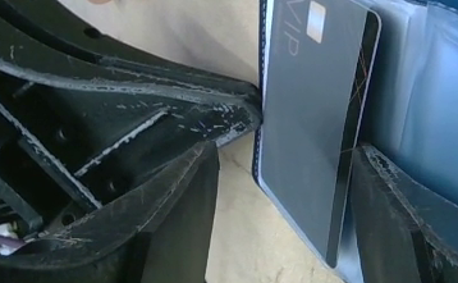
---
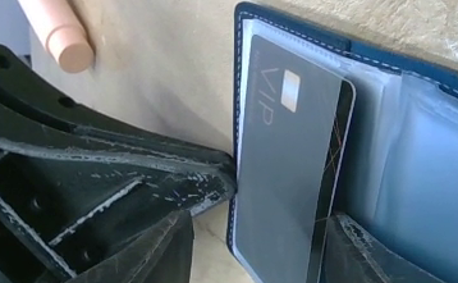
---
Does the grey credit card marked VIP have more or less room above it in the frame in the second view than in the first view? more
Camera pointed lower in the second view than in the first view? no
